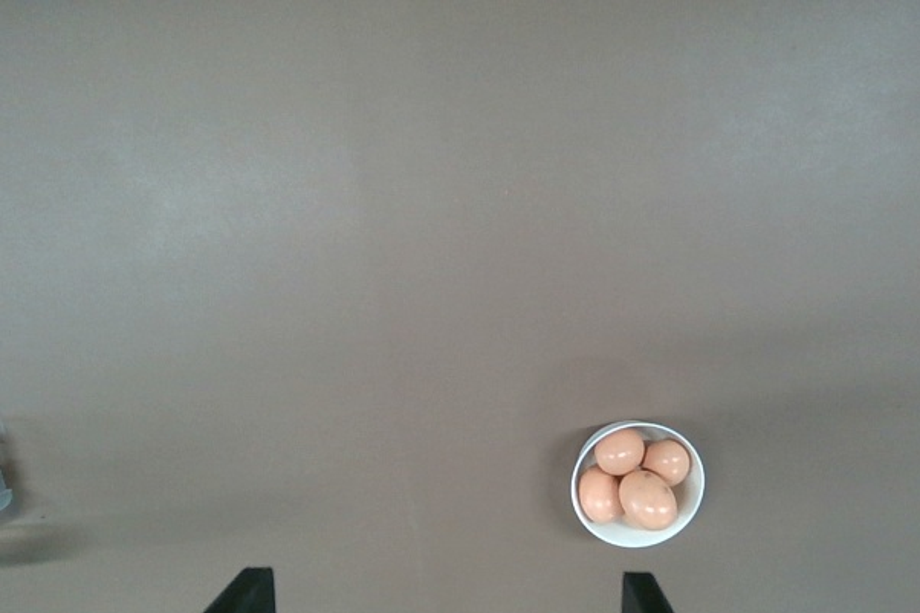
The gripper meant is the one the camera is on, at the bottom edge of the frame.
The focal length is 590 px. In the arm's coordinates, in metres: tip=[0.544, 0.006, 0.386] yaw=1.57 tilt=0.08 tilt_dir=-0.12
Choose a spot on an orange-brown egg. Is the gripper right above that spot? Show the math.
Orange-brown egg: pixel (667, 457)
Where the gripper would land: (480, 354)
Gap right in the picture ~ 0.163 m
Gap up in the picture ~ -0.087 m
Picture right, in the arm's axes = (cos(yaw), sin(yaw)) = (cos(1.57), sin(1.57)) = (0.001, 1.000)
Picture up, in the arm's axes = (-sin(yaw), cos(yaw)) = (-1.000, 0.001)
Move = gap right * picture right + gap up * picture up = 0.163 * (0.001, 1.000) + (-0.087) * (-1.000, 0.001) = (0.087, 0.163) m
Target = tip + move = (0.544, 0.006) + (0.087, 0.163) = (0.631, 0.169) m
Distance to move = sqrt(0.087**2 + 0.163**2) = 0.185 m
Lined up (within 0.02 m)? 0.185 >= 0.02, so no
